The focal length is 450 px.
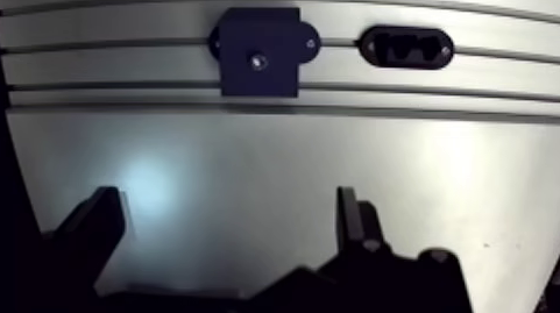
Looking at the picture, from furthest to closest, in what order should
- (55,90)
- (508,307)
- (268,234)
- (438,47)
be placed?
(508,307) → (268,234) → (55,90) → (438,47)

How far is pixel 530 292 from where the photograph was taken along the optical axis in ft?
2.01

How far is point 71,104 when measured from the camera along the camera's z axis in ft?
1.67

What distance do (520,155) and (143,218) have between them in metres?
0.49

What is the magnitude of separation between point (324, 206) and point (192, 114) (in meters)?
0.20

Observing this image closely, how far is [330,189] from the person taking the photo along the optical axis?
53.7 centimetres

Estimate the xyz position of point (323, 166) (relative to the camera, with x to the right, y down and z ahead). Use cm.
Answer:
(5.0, 1.2, 52.3)

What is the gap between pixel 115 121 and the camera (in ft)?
1.66

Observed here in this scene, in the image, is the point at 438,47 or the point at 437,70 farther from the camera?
the point at 437,70

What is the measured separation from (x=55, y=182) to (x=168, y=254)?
0.19 metres

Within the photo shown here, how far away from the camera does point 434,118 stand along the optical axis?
0.49 meters

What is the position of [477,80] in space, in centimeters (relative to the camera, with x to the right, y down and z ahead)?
(22.6, -8.7, 47.2)

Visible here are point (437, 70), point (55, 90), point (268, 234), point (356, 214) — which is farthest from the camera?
point (268, 234)

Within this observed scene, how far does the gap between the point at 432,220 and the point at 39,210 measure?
54.8 cm

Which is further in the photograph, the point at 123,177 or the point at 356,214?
the point at 123,177

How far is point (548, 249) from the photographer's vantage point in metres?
0.57

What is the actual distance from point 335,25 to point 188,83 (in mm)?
178

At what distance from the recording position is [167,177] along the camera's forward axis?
0.54m

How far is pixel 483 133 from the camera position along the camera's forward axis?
1.610ft

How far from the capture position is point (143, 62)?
482mm

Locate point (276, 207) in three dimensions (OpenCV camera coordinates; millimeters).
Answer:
(-4, 64, 554)

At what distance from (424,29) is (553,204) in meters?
0.32
